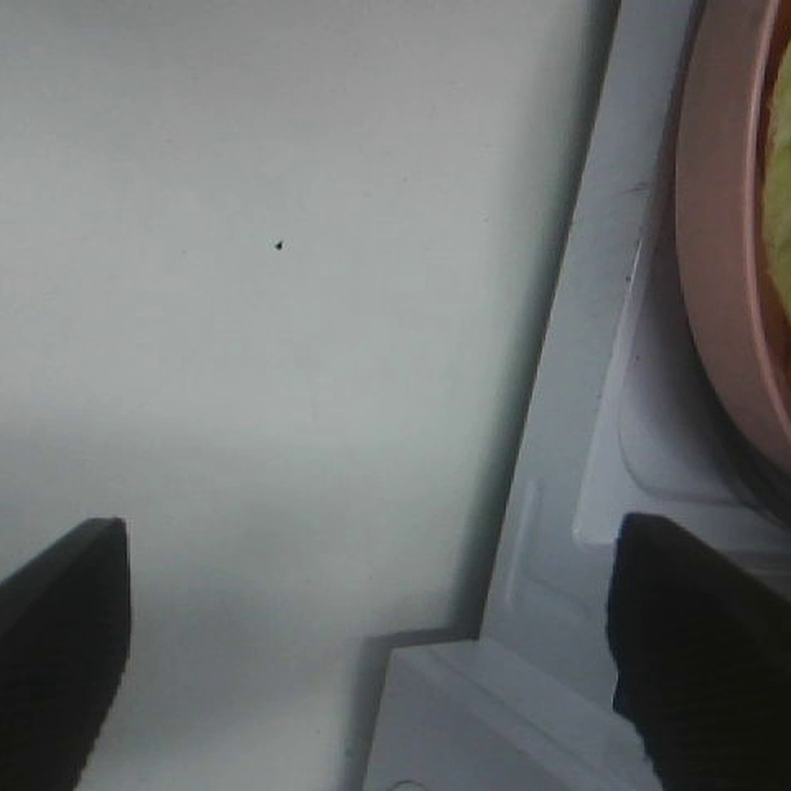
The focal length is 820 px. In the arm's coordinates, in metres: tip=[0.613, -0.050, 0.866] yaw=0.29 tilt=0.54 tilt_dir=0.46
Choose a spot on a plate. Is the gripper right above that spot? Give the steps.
Plate: at (719, 246)
Where the gripper would land: (139, 377)
Error right in the image ~ 0.141 m
Error up in the image ~ 0.033 m
Image right, in the arm's axes = (cos(yaw), sin(yaw)) = (cos(0.29), sin(0.29)) = (0.958, 0.286)
Image up, in the arm's axes = (-sin(yaw), cos(yaw)) = (-0.286, 0.958)
Move = error right * image right + error up * image up = 0.141 * (0.958, 0.286) + 0.033 * (-0.286, 0.958) = (0.126, 0.072) m
New position = tip + move = (0.613, -0.050) + (0.126, 0.072) = (0.739, 0.022) m
Distance to move = sqrt(0.126**2 + 0.072**2) = 0.145 m
Lined up (within 0.02 m)? 0.145 >= 0.02, so no
